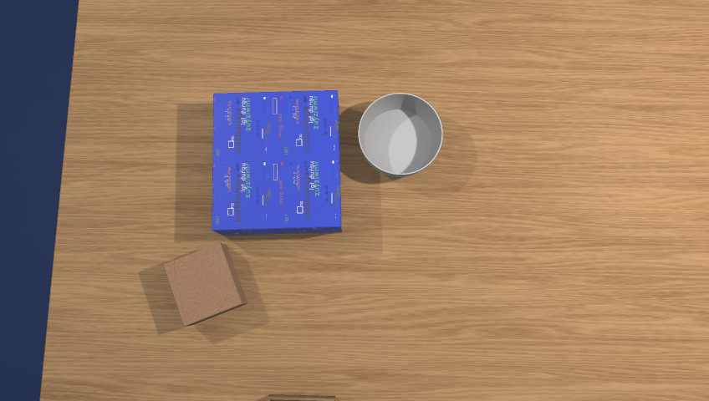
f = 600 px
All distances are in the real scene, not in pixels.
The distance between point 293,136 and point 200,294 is 10.0 inches.
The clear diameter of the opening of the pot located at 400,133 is 4.6 inches.
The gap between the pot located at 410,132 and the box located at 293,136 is 1.1 inches.
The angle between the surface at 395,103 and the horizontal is 79 degrees.
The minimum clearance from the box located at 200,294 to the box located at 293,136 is 0.6 inches.
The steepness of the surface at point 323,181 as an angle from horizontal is 0 degrees.
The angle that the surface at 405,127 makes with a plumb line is 90 degrees.
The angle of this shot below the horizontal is 81 degrees.
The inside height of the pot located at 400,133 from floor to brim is 1.9 inches.
